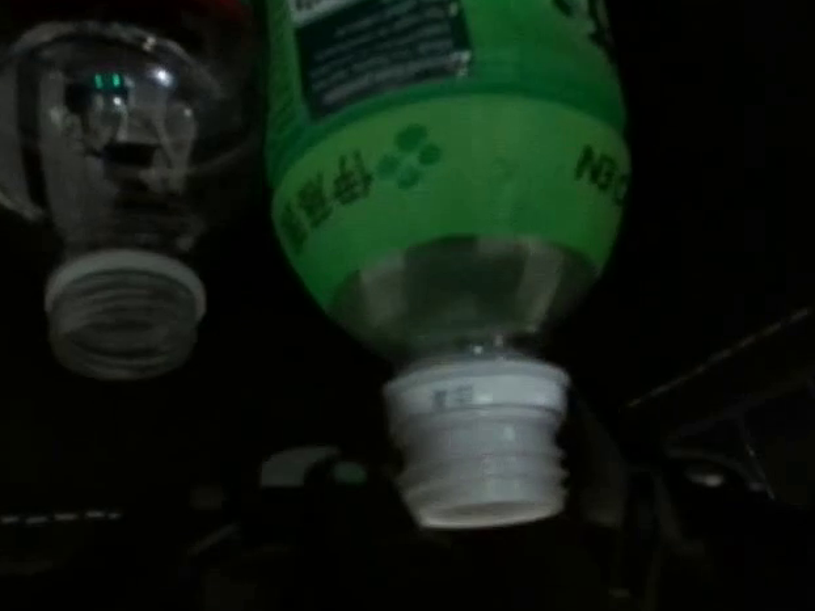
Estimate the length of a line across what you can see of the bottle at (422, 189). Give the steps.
True size ≈ 5.6 cm
Edges: (274, 192), (627, 186)
Apparent size = √((627 − 274)² + (192 − 186)²) = 353 px
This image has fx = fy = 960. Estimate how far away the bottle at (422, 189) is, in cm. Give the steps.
Depth = focal length × true size ÷ apparent size = 960 × 5.6 ÷ 353 = 15.2 cm
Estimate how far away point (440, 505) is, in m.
0.147
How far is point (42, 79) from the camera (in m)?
0.172
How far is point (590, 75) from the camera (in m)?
0.148
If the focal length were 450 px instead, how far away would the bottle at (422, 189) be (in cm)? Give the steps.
Depth = focal length × true size ÷ apparent size = 450 × 5.6 ÷ 353 = 7.1 cm
